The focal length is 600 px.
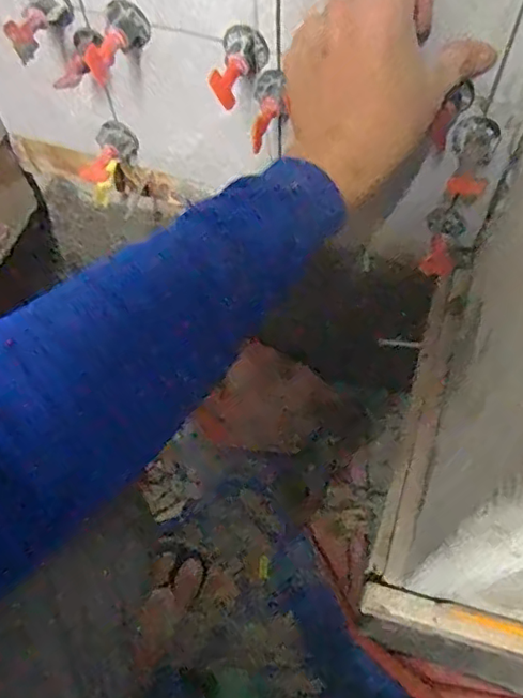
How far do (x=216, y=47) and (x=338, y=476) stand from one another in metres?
0.54

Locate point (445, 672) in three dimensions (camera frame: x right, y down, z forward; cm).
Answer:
(21.2, 37.0, 67.3)

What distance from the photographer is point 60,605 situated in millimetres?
737

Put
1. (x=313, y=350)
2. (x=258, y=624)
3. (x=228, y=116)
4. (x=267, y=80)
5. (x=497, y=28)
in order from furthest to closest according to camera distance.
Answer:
1. (x=313, y=350)
2. (x=258, y=624)
3. (x=228, y=116)
4. (x=267, y=80)
5. (x=497, y=28)

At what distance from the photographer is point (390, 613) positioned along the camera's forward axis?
39.0cm

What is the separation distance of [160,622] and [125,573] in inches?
2.88

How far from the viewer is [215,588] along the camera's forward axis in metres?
0.76

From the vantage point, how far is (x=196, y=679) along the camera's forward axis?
71.4cm

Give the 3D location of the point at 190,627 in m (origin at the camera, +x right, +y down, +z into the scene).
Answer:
(-0.083, 0.338, 0.741)

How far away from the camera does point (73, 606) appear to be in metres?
0.74

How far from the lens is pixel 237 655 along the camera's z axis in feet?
2.38

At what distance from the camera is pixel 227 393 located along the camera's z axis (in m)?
0.82

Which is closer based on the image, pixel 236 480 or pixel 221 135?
pixel 221 135

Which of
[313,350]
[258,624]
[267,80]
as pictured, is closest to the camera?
[267,80]

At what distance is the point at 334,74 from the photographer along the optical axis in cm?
33.5

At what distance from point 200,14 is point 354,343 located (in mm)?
473

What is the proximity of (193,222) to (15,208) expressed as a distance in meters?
0.40

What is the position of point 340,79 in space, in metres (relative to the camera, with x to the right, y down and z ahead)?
(0.045, -0.149, 0.332)

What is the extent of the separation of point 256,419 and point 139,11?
50.8 centimetres

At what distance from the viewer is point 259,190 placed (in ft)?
1.06

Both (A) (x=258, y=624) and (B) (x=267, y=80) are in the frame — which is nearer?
(B) (x=267, y=80)

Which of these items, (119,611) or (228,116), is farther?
(119,611)

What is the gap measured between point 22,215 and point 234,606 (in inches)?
20.37
